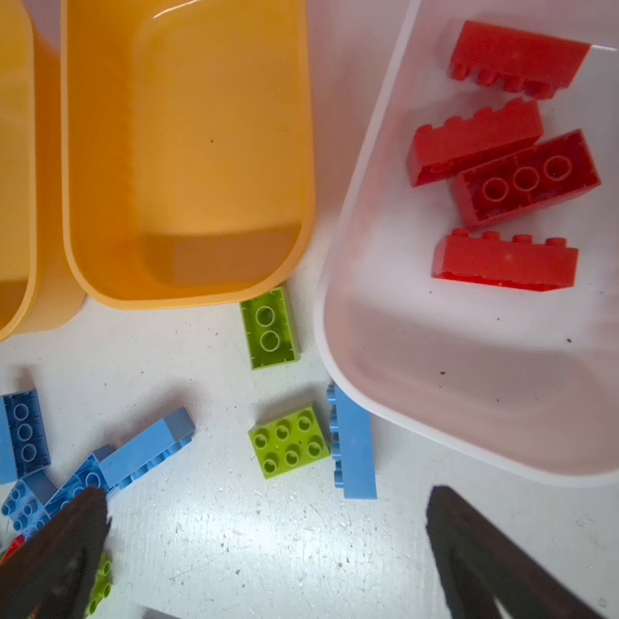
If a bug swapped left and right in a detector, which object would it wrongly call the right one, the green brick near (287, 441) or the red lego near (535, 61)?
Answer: The green brick
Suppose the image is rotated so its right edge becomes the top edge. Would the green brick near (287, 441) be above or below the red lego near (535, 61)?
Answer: Below
